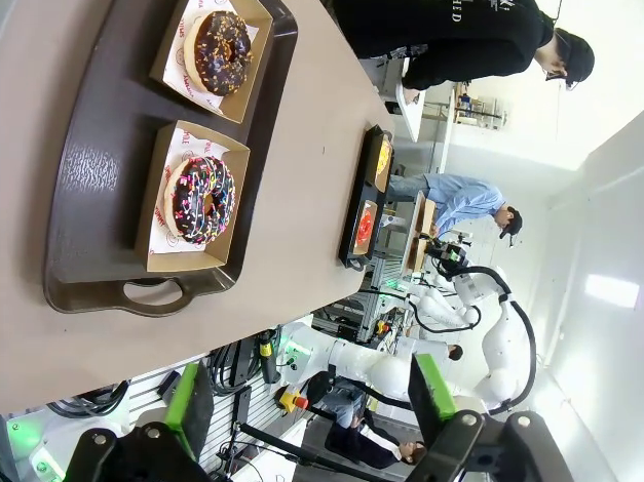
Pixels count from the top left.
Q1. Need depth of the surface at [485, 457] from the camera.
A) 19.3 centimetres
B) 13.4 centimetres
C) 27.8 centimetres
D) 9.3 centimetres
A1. D

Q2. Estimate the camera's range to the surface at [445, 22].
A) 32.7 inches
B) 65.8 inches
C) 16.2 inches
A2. A

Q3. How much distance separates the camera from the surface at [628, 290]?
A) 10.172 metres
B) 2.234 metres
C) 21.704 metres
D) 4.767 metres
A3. B

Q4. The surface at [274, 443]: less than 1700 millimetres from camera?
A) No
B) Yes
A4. B

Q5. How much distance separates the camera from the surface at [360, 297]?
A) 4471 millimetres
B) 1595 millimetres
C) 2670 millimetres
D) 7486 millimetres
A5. C

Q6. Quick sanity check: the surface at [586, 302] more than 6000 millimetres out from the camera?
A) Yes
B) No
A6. B

